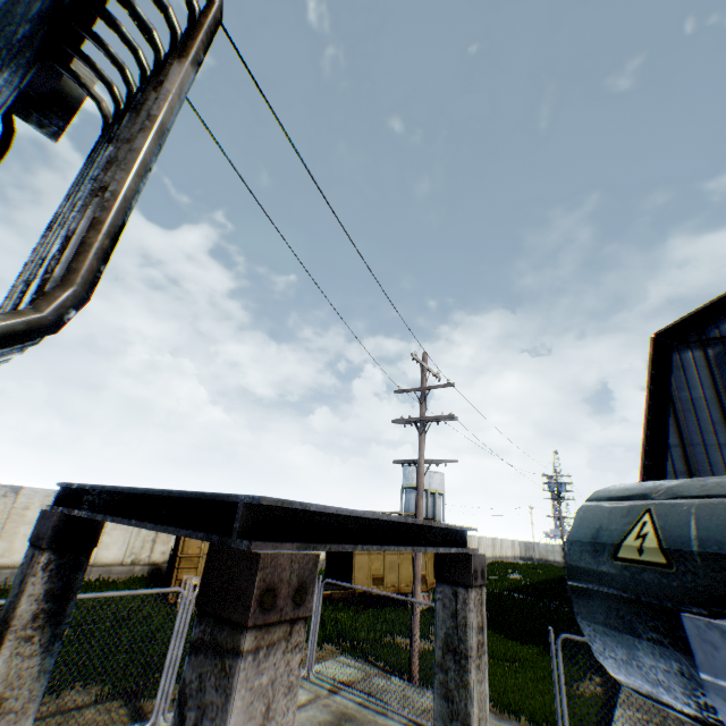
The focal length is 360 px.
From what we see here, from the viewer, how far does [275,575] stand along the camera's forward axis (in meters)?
1.36

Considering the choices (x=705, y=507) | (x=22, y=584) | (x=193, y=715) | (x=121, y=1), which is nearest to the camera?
(x=705, y=507)

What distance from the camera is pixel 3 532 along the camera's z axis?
561 inches

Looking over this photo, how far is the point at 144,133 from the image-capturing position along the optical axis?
62.1 inches

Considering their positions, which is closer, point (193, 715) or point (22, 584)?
point (193, 715)

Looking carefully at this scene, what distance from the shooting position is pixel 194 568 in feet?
46.6

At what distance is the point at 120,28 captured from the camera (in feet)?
7.86

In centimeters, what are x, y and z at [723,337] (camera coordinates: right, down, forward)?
(1315, -93, 1326)

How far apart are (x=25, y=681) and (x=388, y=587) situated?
18.1m

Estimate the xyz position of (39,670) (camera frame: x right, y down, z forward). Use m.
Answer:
(-2.08, 1.97, 2.33)

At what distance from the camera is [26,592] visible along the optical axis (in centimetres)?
234

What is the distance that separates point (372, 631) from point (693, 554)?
1417 cm

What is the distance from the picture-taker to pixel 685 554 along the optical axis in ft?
3.65

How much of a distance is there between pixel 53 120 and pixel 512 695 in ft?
45.7

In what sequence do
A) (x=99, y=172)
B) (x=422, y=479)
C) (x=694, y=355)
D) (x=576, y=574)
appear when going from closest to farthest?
(x=576, y=574) → (x=99, y=172) → (x=422, y=479) → (x=694, y=355)

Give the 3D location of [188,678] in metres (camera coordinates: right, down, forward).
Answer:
(-0.63, 1.14, 1.31)

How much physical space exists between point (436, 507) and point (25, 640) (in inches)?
2403

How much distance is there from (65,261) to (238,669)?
1634 mm

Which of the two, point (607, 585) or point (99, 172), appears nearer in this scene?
point (607, 585)

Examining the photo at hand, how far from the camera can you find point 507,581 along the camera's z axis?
32.2 meters

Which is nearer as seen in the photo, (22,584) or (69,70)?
(22,584)

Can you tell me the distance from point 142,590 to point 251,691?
6.72 m

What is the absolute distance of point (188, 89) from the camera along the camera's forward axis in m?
1.81
